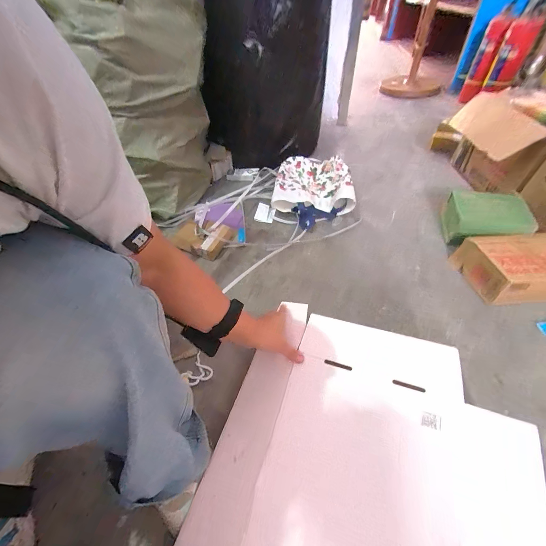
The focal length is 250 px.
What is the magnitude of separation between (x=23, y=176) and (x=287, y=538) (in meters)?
0.509

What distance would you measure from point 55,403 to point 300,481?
37.3cm

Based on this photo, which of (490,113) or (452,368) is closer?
(452,368)

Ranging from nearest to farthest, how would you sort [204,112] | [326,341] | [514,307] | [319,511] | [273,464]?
[319,511] < [273,464] < [326,341] < [514,307] < [204,112]

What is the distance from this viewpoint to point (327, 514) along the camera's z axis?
0.365 metres

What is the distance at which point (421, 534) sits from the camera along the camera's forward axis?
1.090ft

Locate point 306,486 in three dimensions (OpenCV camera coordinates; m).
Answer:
(0.052, 0.327, 0.389)

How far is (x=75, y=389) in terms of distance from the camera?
0.179 m

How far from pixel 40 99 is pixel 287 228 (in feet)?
2.649

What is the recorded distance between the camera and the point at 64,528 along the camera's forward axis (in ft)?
1.300

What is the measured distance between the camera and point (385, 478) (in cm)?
37.3

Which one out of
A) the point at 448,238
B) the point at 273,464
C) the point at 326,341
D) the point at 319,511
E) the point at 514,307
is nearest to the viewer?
the point at 319,511

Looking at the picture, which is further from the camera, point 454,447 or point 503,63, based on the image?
point 503,63

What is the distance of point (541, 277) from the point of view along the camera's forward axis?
573 mm

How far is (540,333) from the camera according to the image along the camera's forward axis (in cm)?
59.0

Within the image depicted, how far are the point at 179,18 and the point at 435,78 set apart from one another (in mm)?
2141

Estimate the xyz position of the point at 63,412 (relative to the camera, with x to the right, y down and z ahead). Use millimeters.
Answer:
(-155, 103, 187)

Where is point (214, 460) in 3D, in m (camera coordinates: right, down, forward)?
(-0.097, 0.310, 0.420)

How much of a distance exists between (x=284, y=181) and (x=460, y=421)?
86.7 centimetres

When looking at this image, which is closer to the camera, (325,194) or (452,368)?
(452,368)

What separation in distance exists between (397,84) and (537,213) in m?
1.417

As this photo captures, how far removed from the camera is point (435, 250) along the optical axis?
78.0cm

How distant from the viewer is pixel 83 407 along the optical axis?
19.4 cm
